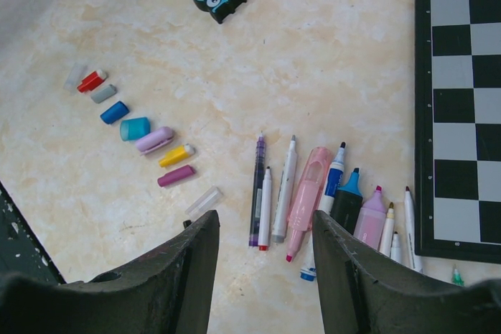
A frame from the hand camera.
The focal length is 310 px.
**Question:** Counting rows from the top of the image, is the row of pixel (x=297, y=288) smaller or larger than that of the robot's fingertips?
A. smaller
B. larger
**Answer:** B.

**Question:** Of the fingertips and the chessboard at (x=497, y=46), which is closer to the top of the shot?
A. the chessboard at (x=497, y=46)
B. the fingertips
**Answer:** A.

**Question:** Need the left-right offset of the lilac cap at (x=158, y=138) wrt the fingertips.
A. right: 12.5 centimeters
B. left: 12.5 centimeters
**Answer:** B.

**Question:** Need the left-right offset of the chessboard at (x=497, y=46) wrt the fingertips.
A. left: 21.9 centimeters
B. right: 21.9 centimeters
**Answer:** B.

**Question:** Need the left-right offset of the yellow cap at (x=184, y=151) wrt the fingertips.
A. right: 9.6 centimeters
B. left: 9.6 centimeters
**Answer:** B.

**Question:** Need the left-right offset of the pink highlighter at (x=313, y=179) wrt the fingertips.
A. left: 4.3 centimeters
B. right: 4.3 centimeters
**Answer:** B.

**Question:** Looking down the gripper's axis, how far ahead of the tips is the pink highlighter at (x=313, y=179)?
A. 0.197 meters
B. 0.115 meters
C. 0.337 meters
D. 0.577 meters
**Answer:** B.

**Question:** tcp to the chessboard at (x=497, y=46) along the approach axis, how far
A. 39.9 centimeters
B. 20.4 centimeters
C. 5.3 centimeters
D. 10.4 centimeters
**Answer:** B.

